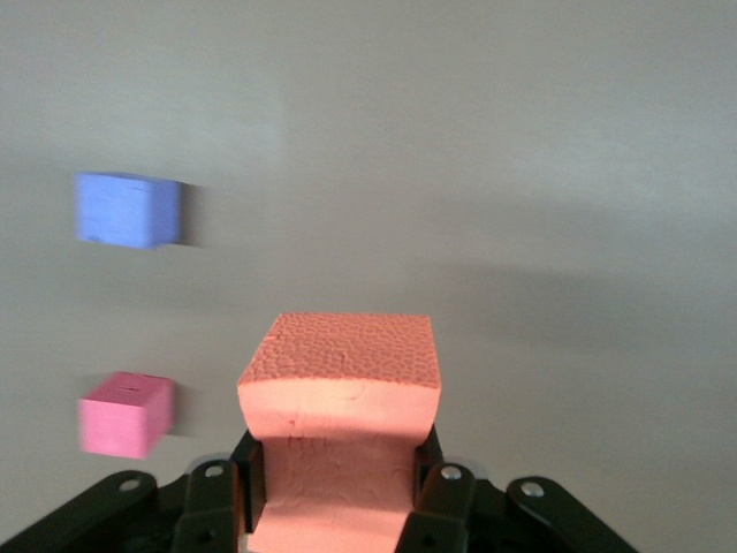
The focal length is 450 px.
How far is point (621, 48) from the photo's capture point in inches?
15.50

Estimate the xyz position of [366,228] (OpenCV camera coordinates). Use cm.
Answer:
(-0.5, -5.2, 43.8)

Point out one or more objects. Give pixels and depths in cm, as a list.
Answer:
- orange block [341, 393]: 13.3 cm
- red-pink cube [127, 414]: 42.8 cm
- purple-blue cube [127, 210]: 38.0 cm

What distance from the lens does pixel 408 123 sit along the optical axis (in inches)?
16.26

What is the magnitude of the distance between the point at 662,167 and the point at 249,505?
1.507ft

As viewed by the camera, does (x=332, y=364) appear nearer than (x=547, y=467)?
Yes

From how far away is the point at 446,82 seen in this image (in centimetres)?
40.4

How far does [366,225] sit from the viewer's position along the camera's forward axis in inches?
17.20

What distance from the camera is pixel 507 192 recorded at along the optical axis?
1.399ft

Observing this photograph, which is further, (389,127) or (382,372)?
(389,127)

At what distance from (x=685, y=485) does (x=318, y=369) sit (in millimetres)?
558

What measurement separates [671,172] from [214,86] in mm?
435

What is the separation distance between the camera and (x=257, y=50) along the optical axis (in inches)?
15.74

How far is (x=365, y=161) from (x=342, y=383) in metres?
0.323

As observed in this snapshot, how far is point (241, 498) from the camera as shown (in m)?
0.116

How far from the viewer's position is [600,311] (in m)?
0.454

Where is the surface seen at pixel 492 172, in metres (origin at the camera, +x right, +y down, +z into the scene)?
(0.114, -0.103, 0.422)

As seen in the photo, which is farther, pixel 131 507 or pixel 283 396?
pixel 283 396
